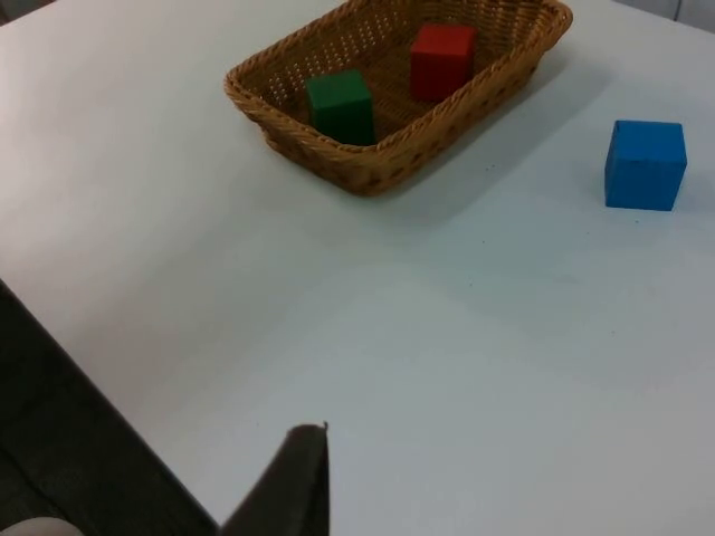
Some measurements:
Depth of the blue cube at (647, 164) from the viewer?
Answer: About 0.511 m.
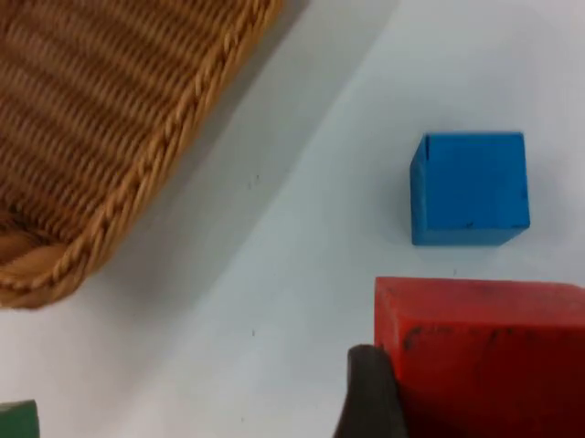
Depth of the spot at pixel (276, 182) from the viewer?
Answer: About 0.336 m.
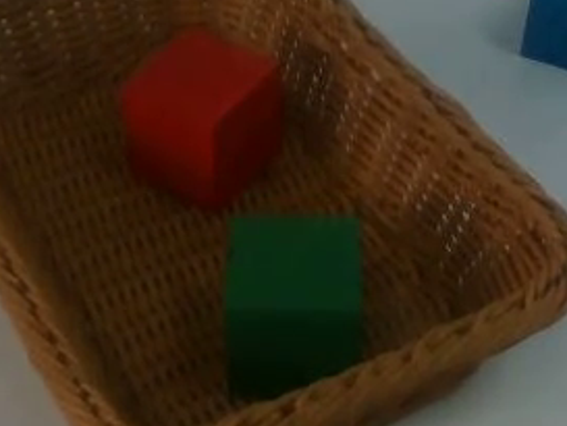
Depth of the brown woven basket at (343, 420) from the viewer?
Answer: About 0.439 m.
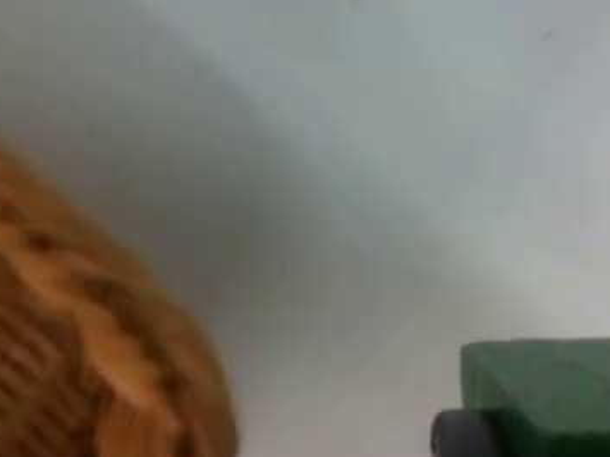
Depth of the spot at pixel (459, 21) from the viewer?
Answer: About 0.251 m.
